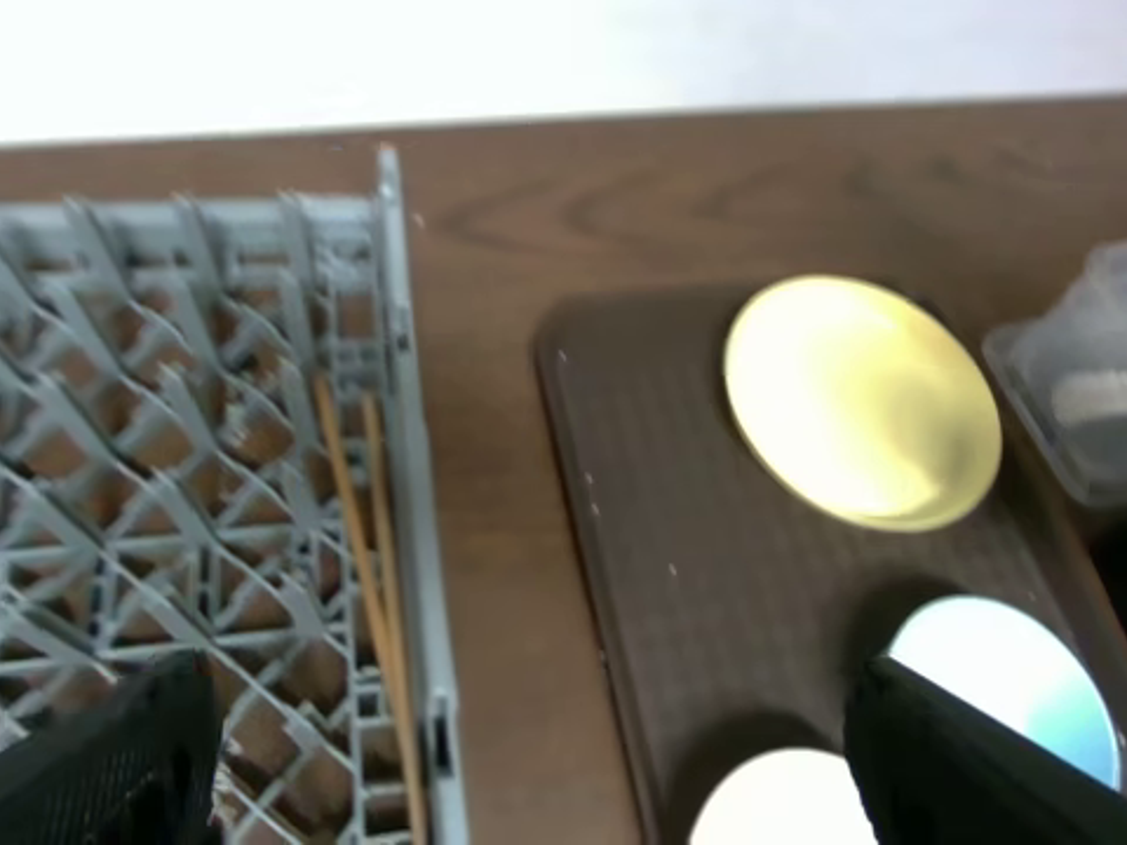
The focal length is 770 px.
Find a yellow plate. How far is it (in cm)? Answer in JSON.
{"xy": [862, 402], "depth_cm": 50.4}
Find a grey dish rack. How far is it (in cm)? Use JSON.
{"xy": [64, 517], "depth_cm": 38.0}
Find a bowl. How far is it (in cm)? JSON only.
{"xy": [970, 644], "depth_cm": 40.7}
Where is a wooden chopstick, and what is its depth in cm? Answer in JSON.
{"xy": [372, 407], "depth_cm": 44.4}
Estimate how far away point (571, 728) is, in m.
0.386
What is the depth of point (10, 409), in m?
0.410
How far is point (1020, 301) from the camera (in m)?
0.576
